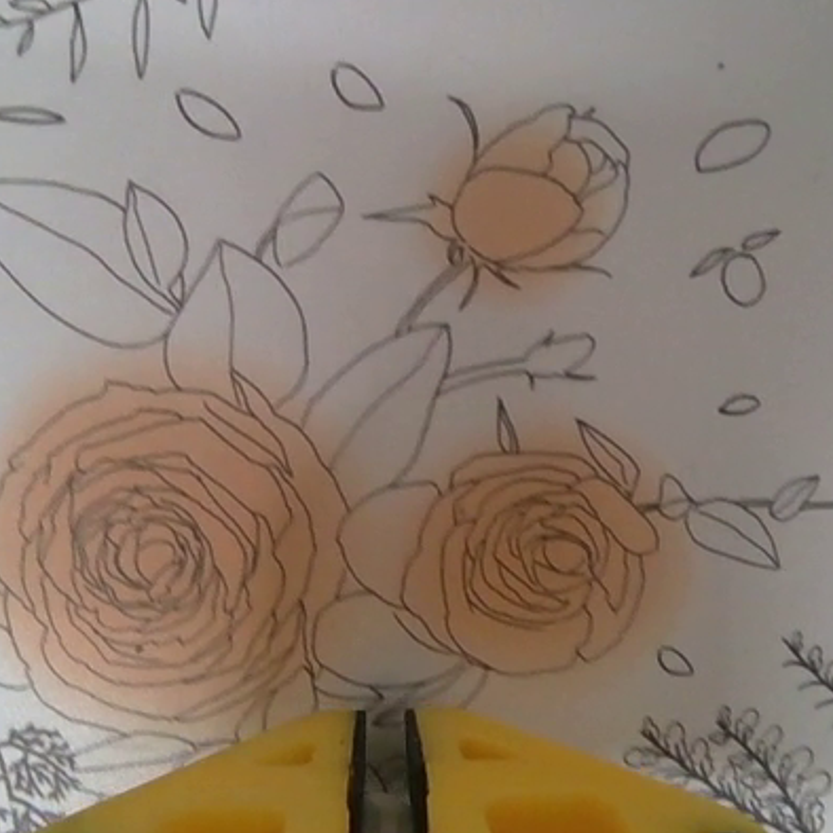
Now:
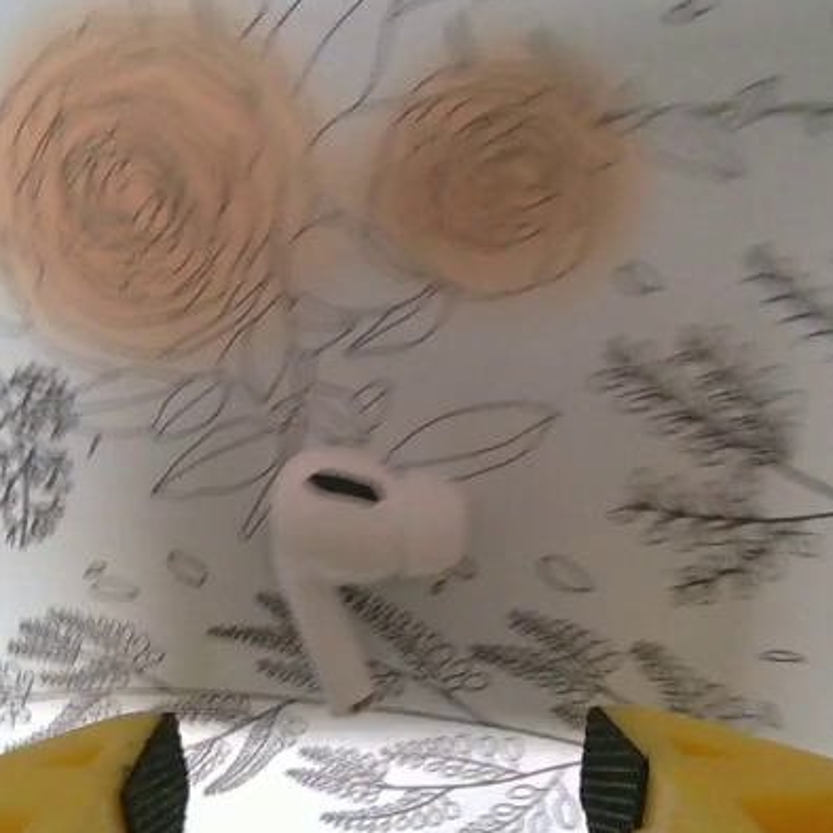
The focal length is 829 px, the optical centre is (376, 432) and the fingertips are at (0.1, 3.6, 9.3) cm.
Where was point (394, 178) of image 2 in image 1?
[428, 556]
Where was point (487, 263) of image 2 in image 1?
[521, 642]
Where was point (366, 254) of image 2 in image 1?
[396, 629]
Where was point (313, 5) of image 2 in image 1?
[352, 382]
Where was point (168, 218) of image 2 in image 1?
[187, 586]
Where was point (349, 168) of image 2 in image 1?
[382, 544]
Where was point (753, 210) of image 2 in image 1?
[791, 599]
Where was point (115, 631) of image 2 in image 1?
out of view
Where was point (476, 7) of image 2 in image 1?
[520, 395]
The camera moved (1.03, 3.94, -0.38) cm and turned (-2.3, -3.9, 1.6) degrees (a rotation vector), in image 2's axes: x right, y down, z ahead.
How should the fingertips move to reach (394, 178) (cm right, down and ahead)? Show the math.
Same point in image 1: (428, 556)
Lens distortion: small
With the camera's turn undone = (428, 556) rotated by (2.3, 3.9, -1.6) degrees = (488, 521)
Shift in y = 521 - 178 = 343 px
Pixels from centre = 521 - 432 = 89 px
Depth = (focal length * move down - pixels from centre * move ahead) / shift = (829 * 3.94 - 89 * (-0.38)) / 343 = (3266.26 - (-33.82)) / 343 = 3300.08 / 343 = 9.6 cm
Right of the camera = (x - centre x) * depth / focal length = (394 - 376) * 9.6 / 829 = 0.2 cm
Down from the camera = (y - centre y) * depth / focal length = (178 - 432) * 9.6 / 829 = -2.9 cm
Offset = (right, down, depth) - fingertips = (0.2, -2.9, 9.6) - (0.1, 3.6, 9.3) = (0.1, -6.5, 0.3) cm
If I closed now, would that point be between the fingertips? no
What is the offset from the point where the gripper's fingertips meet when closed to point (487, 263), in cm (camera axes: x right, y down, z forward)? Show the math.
Same point in image 1: (521, 642)
Lens distortion: small
With the camera's turn undone = (521, 642) rotated by (2.3, 3.9, -1.6) degrees = (584, 605)
Shift in y = 605 - 263 = 342 px
Pixels from centre = 605 - 432 = 173 px
Depth = (focal length * move down - pixels from centre * move ahead) / shift = (829 * 3.94 - 173 * (-0.38)) / 342 = (3266.26 - (-65.74)) / 342 = 3332 / 342 = 9.7 cm
Right of the camera = (x - centre x) * depth / focal length = (487 - 376) * 9.7 / 829 = 1.3 cm
Down from the camera = (y - centre y) * depth / focal length = (263 - 432) * 9.7 / 829 = -2.0 cm
Offset = (right, down, depth) - fingertips = (1.3, -2.0, 9.7) - (0.1, 3.6, 9.3) = (1.2, -5.6, 0.4) cm
If I closed now, would that point be between the fingertips? no
